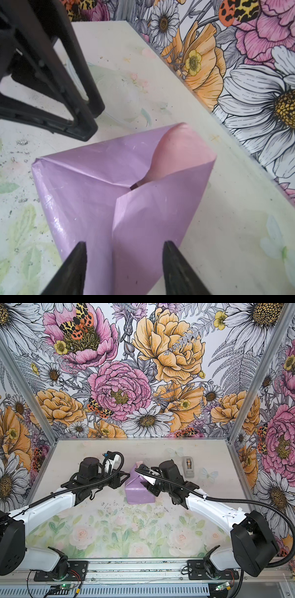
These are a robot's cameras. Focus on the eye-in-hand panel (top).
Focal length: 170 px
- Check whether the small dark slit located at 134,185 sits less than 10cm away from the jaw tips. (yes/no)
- Yes
